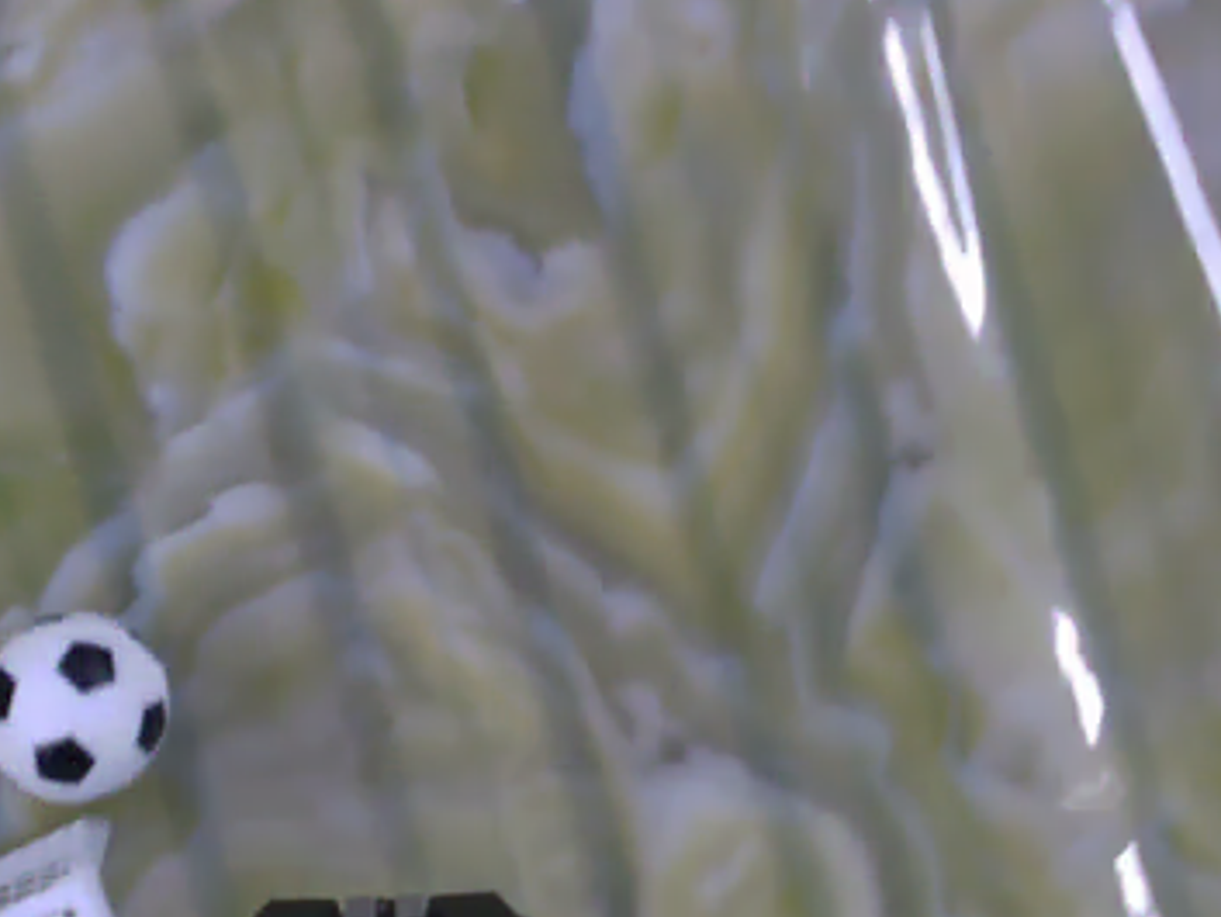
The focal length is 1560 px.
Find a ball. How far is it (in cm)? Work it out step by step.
Location: (77, 714)
Opposite edges: (12, 777), (134, 640)
Size in the image = sqrt((134 - 12)^2 + (777 - 640)^2) = 183 px
Real size ≈ 3.4 cm
Depth = focal length * real size / size in the image = 1560 * 3.4 / 183 = 29.0 cm
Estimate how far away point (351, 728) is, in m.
0.324
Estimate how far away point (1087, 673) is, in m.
0.341
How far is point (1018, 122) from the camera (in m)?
0.342
